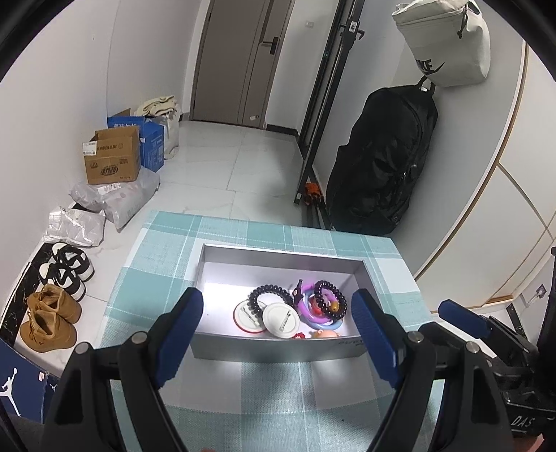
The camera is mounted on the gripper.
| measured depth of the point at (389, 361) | 6.3 cm |
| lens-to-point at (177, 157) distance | 141.3 cm |
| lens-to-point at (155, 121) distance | 109.6 cm |
